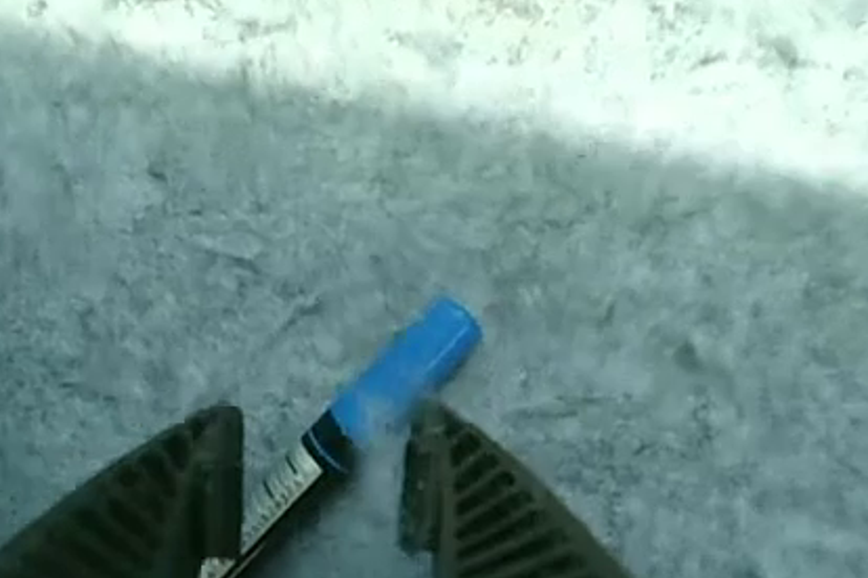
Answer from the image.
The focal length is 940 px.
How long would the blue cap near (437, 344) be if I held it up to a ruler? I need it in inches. 1.1 in
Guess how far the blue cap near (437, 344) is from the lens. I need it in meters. 0.147 m
